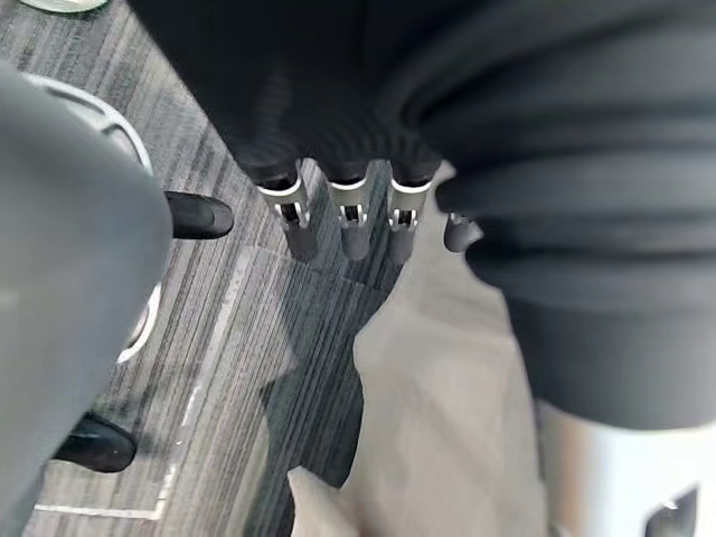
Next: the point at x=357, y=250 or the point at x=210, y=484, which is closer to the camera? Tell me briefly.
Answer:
Looks like the point at x=357, y=250.
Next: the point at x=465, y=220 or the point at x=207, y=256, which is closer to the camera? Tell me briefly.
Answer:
Looks like the point at x=465, y=220.
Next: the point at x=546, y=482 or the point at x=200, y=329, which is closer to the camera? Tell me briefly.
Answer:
Looks like the point at x=546, y=482.
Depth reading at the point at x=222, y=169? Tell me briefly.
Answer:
Maybe 20.1 inches.
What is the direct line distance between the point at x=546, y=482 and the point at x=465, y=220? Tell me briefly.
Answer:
Around 3.4 inches.
